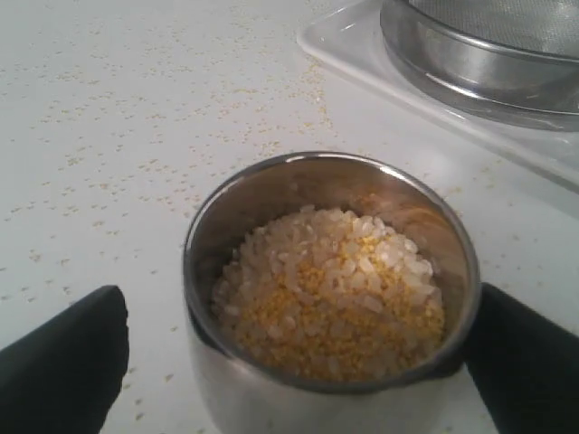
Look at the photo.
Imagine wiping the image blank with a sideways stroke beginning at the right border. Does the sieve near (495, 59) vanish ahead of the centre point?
yes
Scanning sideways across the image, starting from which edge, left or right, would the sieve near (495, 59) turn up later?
left
